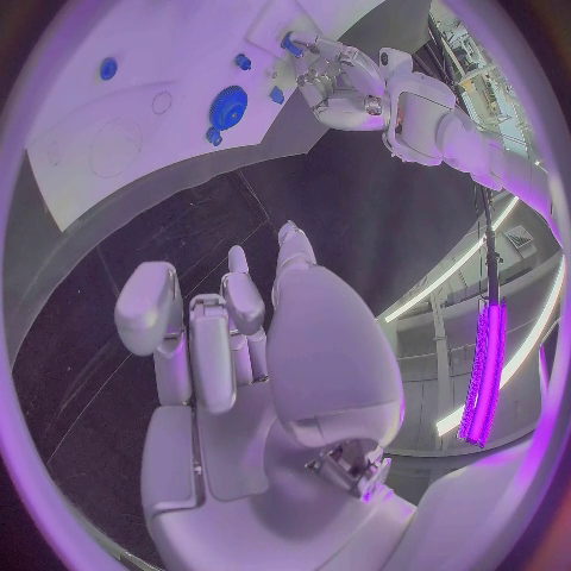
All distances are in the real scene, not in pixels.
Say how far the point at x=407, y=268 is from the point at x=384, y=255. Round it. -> 19cm
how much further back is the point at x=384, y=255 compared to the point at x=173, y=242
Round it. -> 22cm
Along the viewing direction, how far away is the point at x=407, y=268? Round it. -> 83cm
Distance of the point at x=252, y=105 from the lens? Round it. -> 20cm
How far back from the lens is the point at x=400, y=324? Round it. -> 247cm
